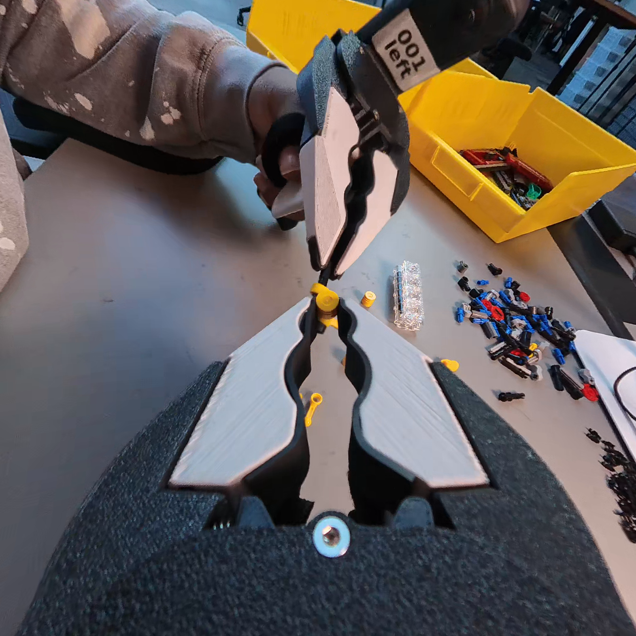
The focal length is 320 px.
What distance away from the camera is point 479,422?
0.07 metres

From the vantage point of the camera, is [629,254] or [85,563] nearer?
[85,563]

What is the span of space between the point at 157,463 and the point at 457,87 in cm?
54.1

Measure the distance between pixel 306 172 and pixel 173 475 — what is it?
14.5cm

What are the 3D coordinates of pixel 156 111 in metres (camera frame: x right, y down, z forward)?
(-0.130, -0.167, 0.276)

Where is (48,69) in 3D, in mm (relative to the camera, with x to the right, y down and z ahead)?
(-207, -191, 268)

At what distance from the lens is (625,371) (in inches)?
10.88

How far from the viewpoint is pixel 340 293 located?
0.897 ft

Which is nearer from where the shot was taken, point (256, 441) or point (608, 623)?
point (608, 623)

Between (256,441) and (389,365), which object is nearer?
(256,441)

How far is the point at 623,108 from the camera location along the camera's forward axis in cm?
410.2

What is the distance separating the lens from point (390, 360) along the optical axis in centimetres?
9.5

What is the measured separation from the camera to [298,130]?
18.1 centimetres

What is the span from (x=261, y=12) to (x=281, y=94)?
0.34m

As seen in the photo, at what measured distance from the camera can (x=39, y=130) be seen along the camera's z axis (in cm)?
32.3

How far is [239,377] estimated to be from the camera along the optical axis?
0.297 feet

